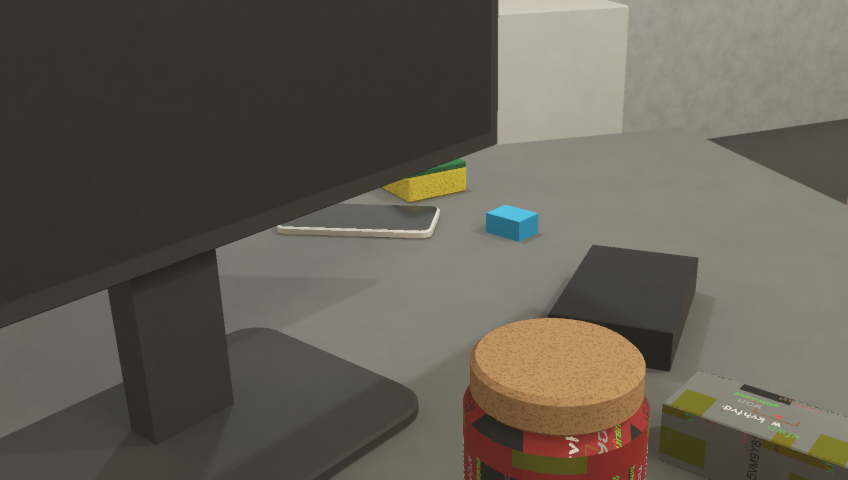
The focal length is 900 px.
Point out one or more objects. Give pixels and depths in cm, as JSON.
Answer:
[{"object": "jar", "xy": [555, 404], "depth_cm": 29.5}, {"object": "block", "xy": [512, 223], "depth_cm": 80.5}]

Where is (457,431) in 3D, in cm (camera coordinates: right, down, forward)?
(2.0, 11.3, 53.0)

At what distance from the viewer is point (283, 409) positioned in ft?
1.766

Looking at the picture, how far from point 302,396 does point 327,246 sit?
10.71 inches

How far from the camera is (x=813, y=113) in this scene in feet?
14.048

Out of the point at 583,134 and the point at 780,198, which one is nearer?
the point at 780,198

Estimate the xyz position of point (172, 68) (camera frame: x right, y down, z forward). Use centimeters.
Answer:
(-12.6, -8.6, 44.9)

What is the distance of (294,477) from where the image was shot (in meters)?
0.476

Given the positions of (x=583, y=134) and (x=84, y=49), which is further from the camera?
(x=583, y=134)

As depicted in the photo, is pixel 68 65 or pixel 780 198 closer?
pixel 68 65

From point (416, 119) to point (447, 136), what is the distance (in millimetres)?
37

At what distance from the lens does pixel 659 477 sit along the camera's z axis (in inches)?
19.07

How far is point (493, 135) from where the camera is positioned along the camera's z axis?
2.210 feet

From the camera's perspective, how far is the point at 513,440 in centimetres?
30.5

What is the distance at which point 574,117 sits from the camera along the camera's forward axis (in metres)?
2.083

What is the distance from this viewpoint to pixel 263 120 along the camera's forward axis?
501mm

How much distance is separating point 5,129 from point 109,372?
0.256m

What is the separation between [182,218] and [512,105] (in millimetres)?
1622
